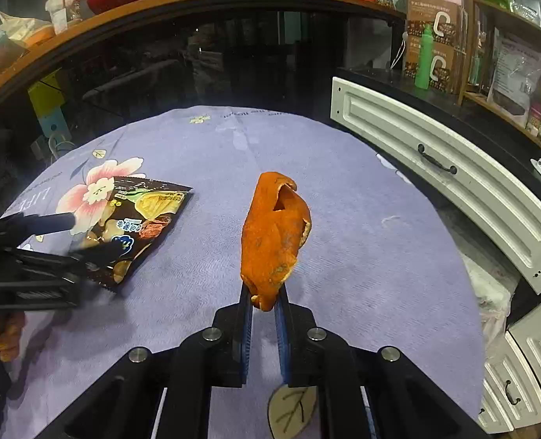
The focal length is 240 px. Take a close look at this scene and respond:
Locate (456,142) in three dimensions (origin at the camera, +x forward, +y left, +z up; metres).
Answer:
(0.373, -0.388, 0.163)

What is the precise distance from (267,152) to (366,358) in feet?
0.885

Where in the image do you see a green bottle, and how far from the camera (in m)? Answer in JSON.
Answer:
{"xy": [424, 58], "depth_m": 0.443}

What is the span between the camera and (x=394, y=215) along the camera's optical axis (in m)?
0.215

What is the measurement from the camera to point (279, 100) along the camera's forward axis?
1337mm

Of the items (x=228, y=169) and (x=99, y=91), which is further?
(x=99, y=91)

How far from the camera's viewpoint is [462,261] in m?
0.173

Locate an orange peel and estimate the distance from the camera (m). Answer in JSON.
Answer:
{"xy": [273, 228], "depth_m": 0.094}

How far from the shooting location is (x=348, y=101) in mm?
620

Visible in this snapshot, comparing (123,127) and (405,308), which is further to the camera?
(123,127)

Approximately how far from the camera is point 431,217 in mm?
212

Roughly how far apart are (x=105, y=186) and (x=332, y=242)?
30.4 centimetres

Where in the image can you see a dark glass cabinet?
[183,60]

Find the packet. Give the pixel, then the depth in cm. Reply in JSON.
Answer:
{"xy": [136, 224], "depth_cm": 21.1}

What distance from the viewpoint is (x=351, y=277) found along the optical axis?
0.174 meters

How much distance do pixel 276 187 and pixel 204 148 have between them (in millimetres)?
254

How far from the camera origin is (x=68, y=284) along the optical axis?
0.332ft

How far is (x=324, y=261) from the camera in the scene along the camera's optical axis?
0.186 m

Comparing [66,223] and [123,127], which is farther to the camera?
[123,127]

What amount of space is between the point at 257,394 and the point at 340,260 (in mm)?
118

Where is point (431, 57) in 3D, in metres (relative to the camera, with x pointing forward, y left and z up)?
(0.431, -0.441, 0.444)
